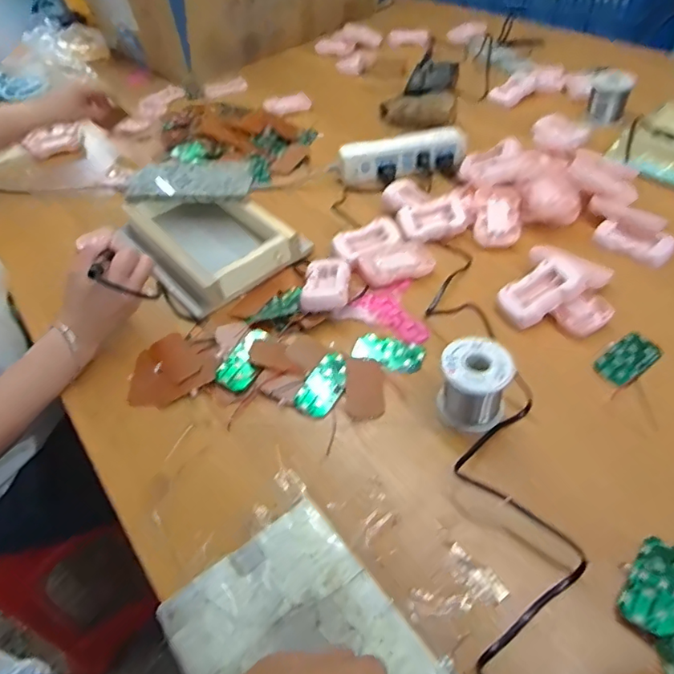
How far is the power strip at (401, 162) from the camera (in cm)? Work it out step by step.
Opposite edges: (335, 167), (467, 144)
Real size ≈ 19.5 cm
Size in the image = √((467 − 335)² + (167 − 144)²) = 134 px
Focal length ≈ 520 px
Depth = focal length × real size / size in the image = 520 × 19.5 / 134 = 75.7 cm
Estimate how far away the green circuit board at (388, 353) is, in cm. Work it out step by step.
Opposite edges: (354, 343), (422, 363)
Real size ≈ 7.6 cm
Size in the image = √((422 − 354)² + (363 − 343)²) = 71 px
Depth = focal length × real size / size in the image = 520 × 7.6 / 71 = 55.7 cm
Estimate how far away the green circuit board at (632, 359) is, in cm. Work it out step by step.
Opposite edges: (606, 381), (649, 339)
Real size ≈ 6.0 cm
Size in the image = √((649 − 606)² + (381 − 339)²) = 60 px
Depth = focal length × real size / size in the image = 520 × 6.0 / 60 = 52.0 cm
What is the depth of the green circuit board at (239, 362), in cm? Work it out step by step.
Opposite edges: (265, 331), (226, 390)
Real size ≈ 7.5 cm
Size in the image = √((265 − 226)² + (390 − 331)²) = 71 px
Depth = focal length × real size / size in the image = 520 × 7.5 / 71 = 54.9 cm
